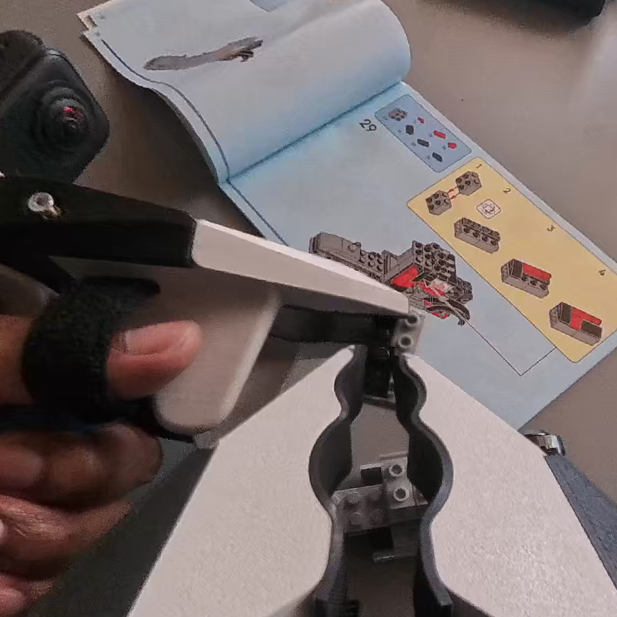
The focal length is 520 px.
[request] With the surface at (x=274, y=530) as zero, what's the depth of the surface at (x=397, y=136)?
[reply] Close to 23.0 cm.
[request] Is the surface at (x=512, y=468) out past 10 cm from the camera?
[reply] no
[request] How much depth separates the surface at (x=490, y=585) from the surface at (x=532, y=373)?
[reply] It's 15.7 cm farther away.
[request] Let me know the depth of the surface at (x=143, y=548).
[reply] The surface at (x=143, y=548) sits about 7.5 cm away.
